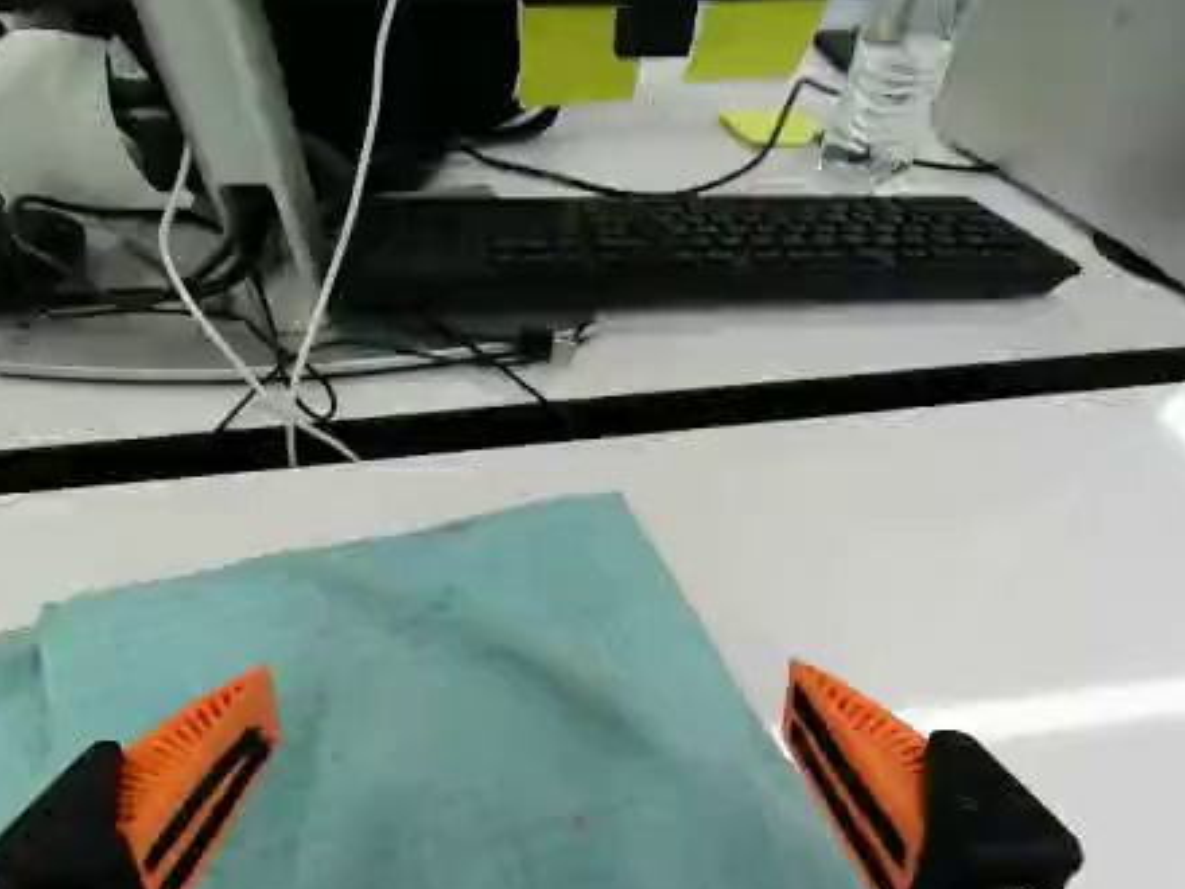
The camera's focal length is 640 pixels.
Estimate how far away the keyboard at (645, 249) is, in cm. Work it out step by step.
Physical size ≈ 42.3 cm
Opposite edges: (346, 262), (1027, 233)
Size in the image = √((1027 - 346)² + (262 - 233)²) = 682 px
Depth = focal length × physical size / size in the image = 640 × 42.3 / 682 = 39.7 cm
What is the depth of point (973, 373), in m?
0.352
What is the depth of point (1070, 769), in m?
0.215
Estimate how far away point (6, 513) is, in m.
0.291
